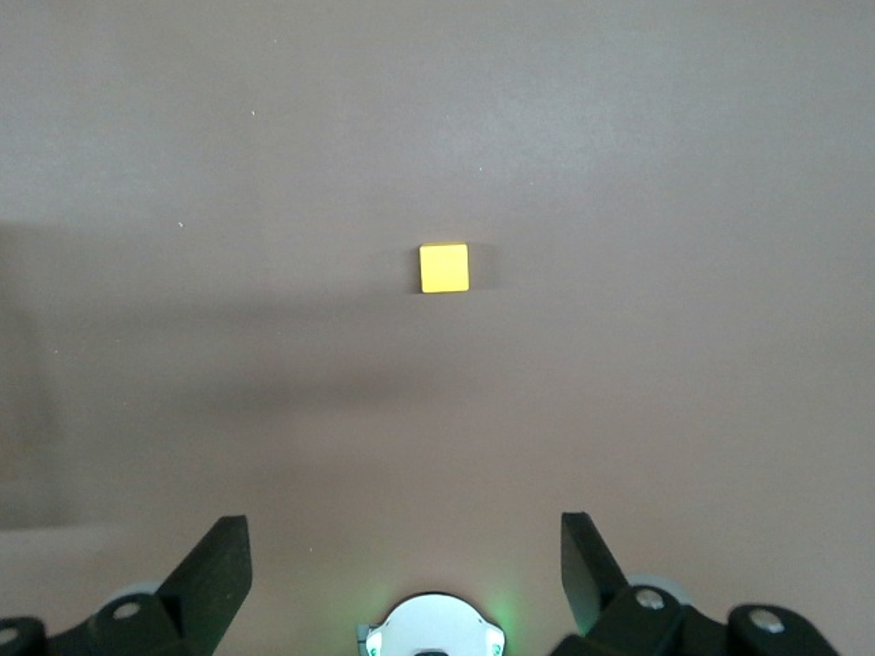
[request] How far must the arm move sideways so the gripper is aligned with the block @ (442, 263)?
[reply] Estimate: 1.6 cm to the right.
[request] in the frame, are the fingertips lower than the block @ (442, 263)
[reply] Yes.
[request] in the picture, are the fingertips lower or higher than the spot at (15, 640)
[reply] In the picture, the fingertips appear higher than the spot at (15, 640).
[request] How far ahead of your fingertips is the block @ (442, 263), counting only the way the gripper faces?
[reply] Close to 41.4 cm.
